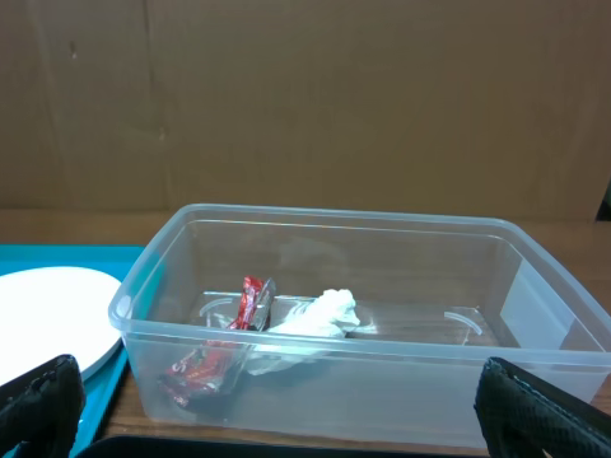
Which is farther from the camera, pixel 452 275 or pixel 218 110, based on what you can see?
pixel 218 110

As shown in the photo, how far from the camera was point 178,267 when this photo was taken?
0.368 m

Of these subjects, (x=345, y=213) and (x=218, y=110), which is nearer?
(x=345, y=213)

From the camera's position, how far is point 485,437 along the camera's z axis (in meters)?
0.095

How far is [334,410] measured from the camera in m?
0.279

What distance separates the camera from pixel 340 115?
58.5 centimetres

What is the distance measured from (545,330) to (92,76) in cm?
59.0

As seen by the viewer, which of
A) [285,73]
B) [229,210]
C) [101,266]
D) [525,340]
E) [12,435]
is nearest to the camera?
[12,435]

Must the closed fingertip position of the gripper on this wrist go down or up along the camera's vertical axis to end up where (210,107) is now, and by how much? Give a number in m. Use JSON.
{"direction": "up", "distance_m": 0.204}

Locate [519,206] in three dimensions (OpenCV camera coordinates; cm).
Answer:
(33.6, -3.5, 66.9)

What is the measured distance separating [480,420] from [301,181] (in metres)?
0.542

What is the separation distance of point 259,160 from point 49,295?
0.328m

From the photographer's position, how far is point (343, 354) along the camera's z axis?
0.250 m

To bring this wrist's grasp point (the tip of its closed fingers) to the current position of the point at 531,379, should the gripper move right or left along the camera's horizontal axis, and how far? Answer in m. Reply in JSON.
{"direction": "right", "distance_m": 0.050}

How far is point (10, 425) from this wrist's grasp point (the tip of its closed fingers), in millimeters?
52

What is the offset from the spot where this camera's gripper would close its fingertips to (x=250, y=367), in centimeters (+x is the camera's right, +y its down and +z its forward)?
(-2.9, 5.3, 16.4)

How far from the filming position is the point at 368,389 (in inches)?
10.50

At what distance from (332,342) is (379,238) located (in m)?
0.191

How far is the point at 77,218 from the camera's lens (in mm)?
597

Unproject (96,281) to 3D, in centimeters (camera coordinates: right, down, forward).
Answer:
(-21.5, 5.4, 40.9)

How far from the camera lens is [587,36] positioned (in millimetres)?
562

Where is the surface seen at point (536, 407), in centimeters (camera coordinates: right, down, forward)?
(4.2, 3.2, 7.7)

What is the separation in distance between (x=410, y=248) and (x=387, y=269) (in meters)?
0.031

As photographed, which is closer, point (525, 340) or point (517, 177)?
point (525, 340)

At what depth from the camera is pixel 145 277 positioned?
29.6 centimetres

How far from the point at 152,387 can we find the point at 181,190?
15.38 inches

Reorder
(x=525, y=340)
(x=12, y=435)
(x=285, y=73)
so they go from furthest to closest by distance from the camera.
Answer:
(x=285, y=73)
(x=525, y=340)
(x=12, y=435)
